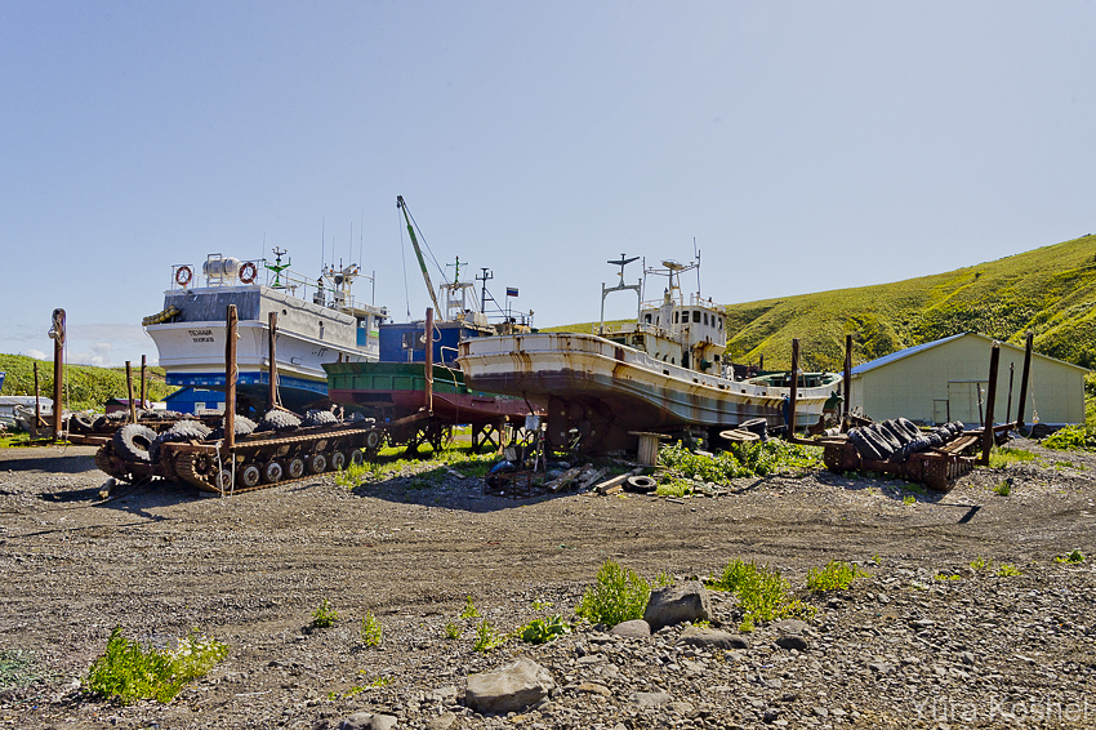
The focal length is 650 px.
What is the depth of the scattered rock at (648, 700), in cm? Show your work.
Opposite edges: (630, 699), (670, 699)
Actual span ≈ 26.0 cm
Apparent span = 670 − 630 = 40 px
Depth = focal length × actual span ÷ apparent span = 650 × 26.0 ÷ 40 = 422.5 cm
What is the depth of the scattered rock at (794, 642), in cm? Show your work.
Opposite edges: (775, 639), (808, 645)
Actual span ≈ 26.3 cm
Apparent span = √((808 − 775)² + (645 − 639)²) = 34 px
Depth = focal length × actual span ÷ apparent span = 650 × 26.3 ÷ 34 = 502.8 cm
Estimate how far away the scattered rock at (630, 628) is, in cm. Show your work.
Opposite edges: (609, 631), (650, 628)
Actual span ≈ 34.3 cm
Apparent span = √((650 − 609)² + (631 − 628)²) = 41 px
Depth = focal length × actual span ÷ apparent span = 650 × 34.3 ÷ 41 = 543.8 cm
